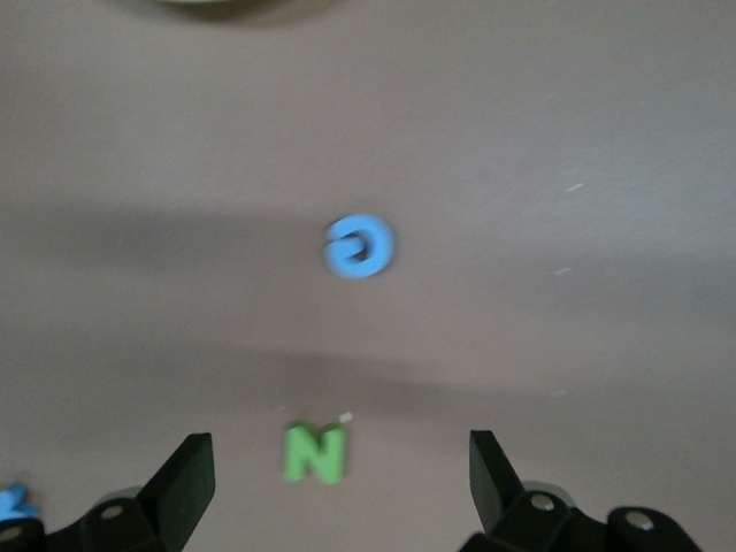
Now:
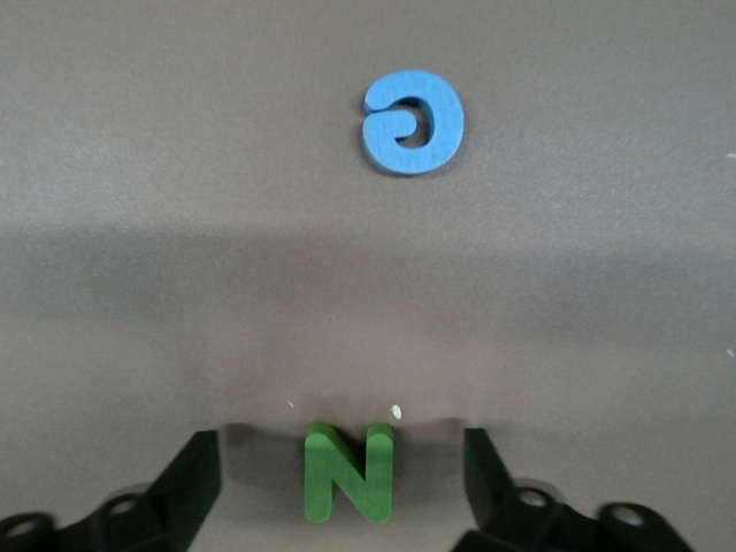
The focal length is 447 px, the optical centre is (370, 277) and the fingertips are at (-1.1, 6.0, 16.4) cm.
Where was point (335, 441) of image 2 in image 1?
[308, 432]
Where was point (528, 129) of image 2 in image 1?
[434, 249]
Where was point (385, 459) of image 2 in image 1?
[340, 445]
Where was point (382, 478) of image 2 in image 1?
[336, 456]
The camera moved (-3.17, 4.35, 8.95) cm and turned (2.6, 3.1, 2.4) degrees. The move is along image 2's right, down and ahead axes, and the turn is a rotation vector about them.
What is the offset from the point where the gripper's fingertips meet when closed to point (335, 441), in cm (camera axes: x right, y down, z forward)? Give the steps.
Same point in image 1: (308, 432)
Lens distortion: small
Corrected for the turn = (308, 432) rotated by (-2.6, -3.1, -2.4) degrees = (289, 460)
Parallax in x = 289 − 335 = -46 px
Pixels from centre = 289 − 370 = -81 px
Depth = (focal length × move right − pixels from centre × move ahead) ÷ parallax = (447 × (-3.17) − (-81) × 8.95) ÷ (-46) = (-1416.99 − (-724.95)) ÷ (-46) = -692.04 ÷ (-46) = 15.0 cm
Right of the camera = (x − centre x) × depth ÷ focal length = (335 − 370) × 15.0 ÷ 447 = -1.2 cm
Down from the camera = (y − centre y) × depth ÷ focal length = (441 − 277) × 15.0 ÷ 447 = 5.5 cm
Offset = (right, down, depth) − fingertips = (-1.2, 5.5, 15.0) − (-1.1, 6.0, 16.4) = (-0.1, -0.5, -1.4) cm
Is that point where the fingertips would close? yes
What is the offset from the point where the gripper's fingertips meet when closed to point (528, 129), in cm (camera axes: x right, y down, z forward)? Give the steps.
Same point in image 1: (434, 249)
Lens distortion: small
Corrected for the turn = (434, 249) rotated by (-2.6, -3.1, -2.4) degrees = (409, 267)
Parallax in y = 267 − 129 = 138 px
Pixels from centre = 267 − 277 = -10 px
Depth = (focal length × move down − pixels from centre × move ahead) ÷ parallax = (447 × 4.35 − (-10) × 8.95) ÷ 138 = (1944.45 − (-89.5)) ÷ 138 = 2033.95 ÷ 138 = 14.7 cm
Right of the camera = (x − centre x) × depth ÷ focal length = (528 − 370) × 14.7 ÷ 447 = 5.2 cm
Down from the camera = (y − centre y) × depth ÷ focal length = (129 − 277) × 14.7 ÷ 447 = -4.9 cm
Offset = (right, down, depth) − fingertips = (5.2, -4.9, 14.7) − (-1.1, 6.0, 16.4) = (6.3, -10.9, -1.7) cm
Is that point where the fingertips would close? no
